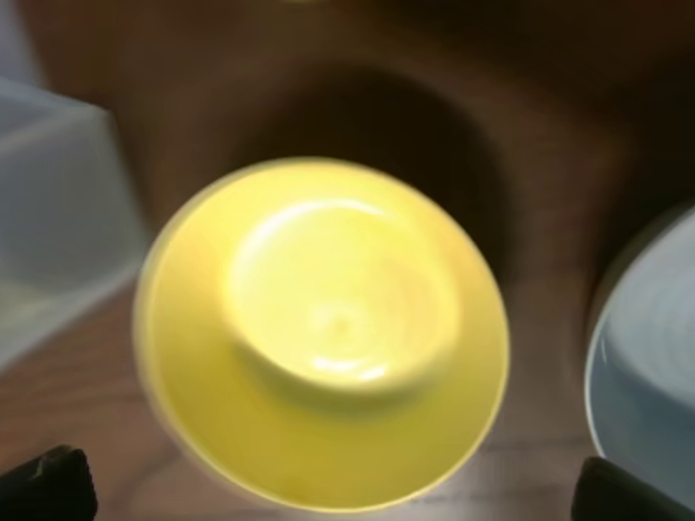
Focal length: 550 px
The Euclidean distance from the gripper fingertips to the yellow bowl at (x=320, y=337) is 0.125 m.
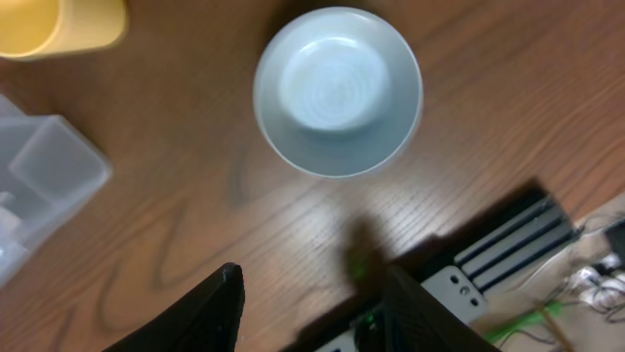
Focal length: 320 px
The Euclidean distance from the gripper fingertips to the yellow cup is 0.221 m.
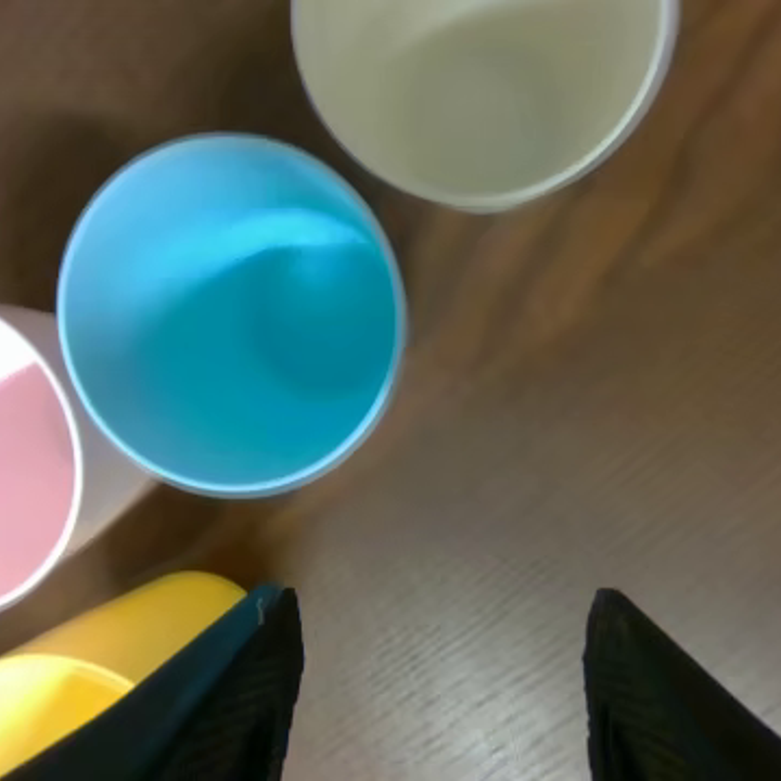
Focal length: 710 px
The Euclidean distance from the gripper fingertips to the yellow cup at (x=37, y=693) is 0.131 m.
